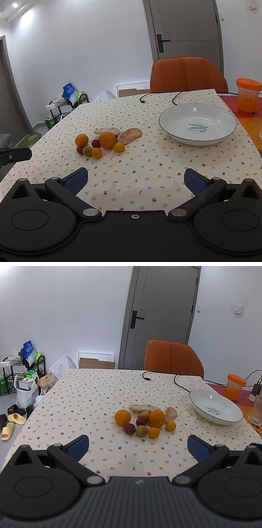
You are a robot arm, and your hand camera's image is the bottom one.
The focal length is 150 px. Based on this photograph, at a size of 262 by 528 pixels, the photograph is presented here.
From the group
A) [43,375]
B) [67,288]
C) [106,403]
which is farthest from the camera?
[43,375]

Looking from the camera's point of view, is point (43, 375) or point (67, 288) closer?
point (67, 288)

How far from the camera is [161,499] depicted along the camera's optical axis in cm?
4.6

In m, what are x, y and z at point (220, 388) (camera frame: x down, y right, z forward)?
(-0.050, 0.482, 0.711)

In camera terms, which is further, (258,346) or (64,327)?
(64,327)

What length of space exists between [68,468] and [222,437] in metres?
0.409

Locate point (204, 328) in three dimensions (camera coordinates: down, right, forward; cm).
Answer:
(-81.3, 84.4, 146.8)

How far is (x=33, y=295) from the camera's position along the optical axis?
126.5 centimetres

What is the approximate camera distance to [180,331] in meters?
1.778

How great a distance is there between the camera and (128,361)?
189.8cm

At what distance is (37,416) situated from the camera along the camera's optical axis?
330mm

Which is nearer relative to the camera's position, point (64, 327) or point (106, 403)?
point (106, 403)

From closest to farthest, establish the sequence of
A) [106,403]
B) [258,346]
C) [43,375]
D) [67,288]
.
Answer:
[106,403]
[258,346]
[67,288]
[43,375]

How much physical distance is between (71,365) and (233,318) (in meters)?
1.811

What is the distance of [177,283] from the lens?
4.752 ft

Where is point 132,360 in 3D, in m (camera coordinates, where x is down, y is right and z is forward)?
(-0.471, 0.014, 1.898)

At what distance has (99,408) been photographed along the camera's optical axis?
0.406m

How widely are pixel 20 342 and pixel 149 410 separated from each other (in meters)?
2.087

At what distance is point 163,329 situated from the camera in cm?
174.5

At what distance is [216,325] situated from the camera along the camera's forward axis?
4.136ft

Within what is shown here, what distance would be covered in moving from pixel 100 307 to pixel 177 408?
1626mm

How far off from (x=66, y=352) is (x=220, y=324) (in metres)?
1.804

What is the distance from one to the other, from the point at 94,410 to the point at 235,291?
1.540 metres
